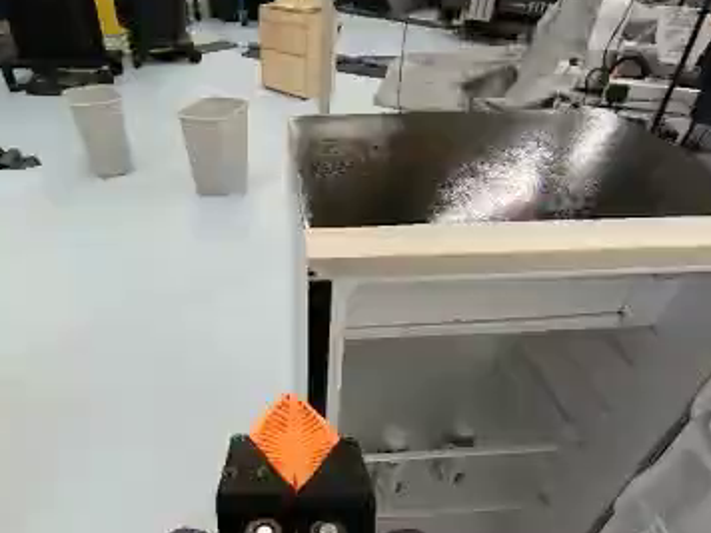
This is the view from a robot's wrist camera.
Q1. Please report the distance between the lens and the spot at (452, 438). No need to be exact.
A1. 78 cm

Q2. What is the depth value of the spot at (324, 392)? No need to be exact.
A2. 48 cm

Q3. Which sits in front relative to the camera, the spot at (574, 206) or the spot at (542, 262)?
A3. the spot at (542, 262)

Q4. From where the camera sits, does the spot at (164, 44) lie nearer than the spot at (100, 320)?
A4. no

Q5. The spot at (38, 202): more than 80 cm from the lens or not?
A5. yes

